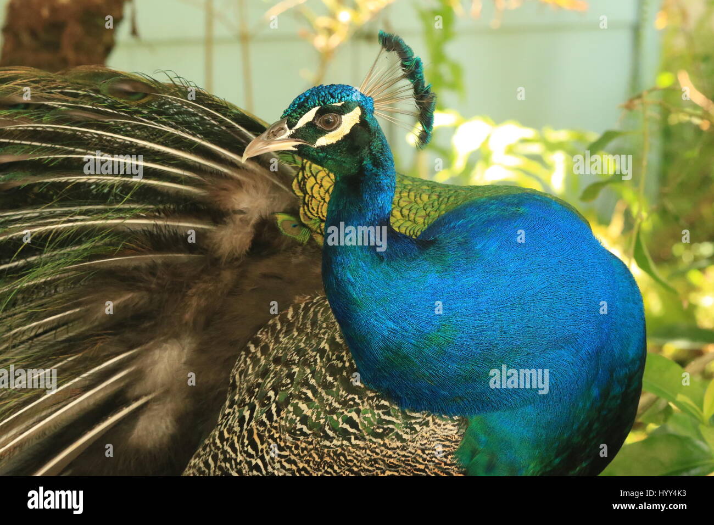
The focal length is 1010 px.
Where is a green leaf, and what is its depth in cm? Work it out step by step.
Location: (648, 263)
Endpoints: (635, 239), (675, 294)
Span in the image = √((675 − 635)² + (294 − 239)²) = 68 px
Physical span ≈ 6.5 cm
Distance = focal length × physical span / span in the image = 1010 × 6.5 / 68 = 96.5 cm
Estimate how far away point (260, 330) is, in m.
0.858
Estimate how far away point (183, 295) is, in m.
0.848
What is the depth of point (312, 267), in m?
0.859
